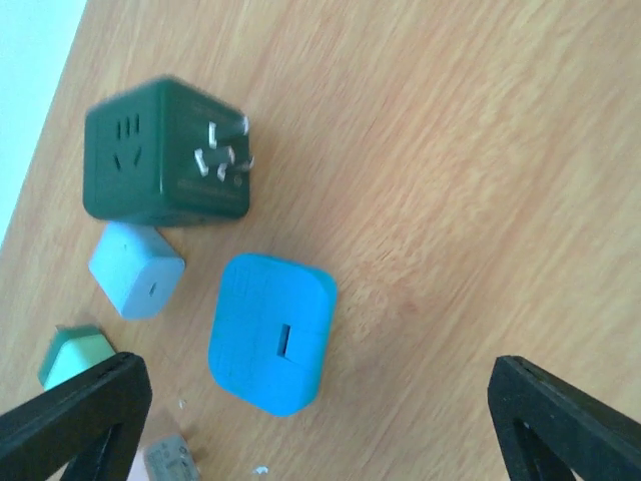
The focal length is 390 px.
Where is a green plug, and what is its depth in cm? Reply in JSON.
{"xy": [170, 160], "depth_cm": 15.7}
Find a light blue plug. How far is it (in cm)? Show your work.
Location: (274, 310)
Opposite edges: (255, 404), (285, 260)
Span in pixels = √((285 − 255)² + (404 − 260)²) = 147 px
Real span ≈ 6.5 cm
Distance = focal length × real span / span in pixels = 390 × 6.5 / 147 = 17.2 cm
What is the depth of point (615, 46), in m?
0.13
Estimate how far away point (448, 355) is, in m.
0.15
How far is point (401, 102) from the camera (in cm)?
16.5
